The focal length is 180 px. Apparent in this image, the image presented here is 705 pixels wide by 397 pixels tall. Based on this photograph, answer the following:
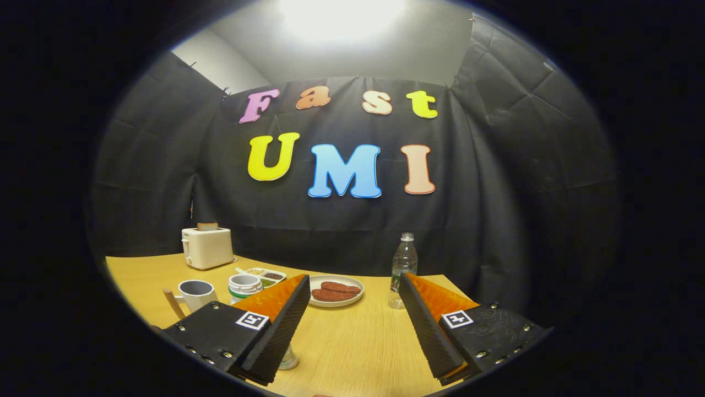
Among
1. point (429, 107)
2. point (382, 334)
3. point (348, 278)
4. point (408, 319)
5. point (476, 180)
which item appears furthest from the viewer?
point (429, 107)

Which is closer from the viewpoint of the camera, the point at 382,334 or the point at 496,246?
the point at 382,334

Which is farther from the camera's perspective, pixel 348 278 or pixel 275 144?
pixel 275 144

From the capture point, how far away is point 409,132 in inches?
34.91

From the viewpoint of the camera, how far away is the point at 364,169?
2.856 feet

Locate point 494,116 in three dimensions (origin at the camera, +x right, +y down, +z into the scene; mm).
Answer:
(647, -487, 563)

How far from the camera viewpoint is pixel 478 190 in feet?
2.441

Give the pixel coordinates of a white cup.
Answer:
[196, 293]

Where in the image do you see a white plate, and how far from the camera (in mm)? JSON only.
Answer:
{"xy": [336, 303], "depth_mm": 393}

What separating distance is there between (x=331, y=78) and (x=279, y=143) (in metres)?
0.678

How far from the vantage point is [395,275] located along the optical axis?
0.394 metres

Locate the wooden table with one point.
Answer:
[352,342]

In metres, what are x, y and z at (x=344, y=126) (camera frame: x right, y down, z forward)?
(-0.074, -0.499, 0.908)

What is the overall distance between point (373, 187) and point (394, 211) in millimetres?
162

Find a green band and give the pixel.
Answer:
(239,295)

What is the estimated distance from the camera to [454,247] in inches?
31.23

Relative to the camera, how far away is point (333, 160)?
2.903ft

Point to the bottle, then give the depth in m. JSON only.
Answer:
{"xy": [403, 268], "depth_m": 0.381}

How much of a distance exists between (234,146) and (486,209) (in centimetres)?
159.7

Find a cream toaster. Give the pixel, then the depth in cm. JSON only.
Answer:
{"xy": [207, 247], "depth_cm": 51.7}

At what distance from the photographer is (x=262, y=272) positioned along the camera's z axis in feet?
1.746

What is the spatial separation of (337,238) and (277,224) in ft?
1.101

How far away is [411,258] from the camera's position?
382 millimetres
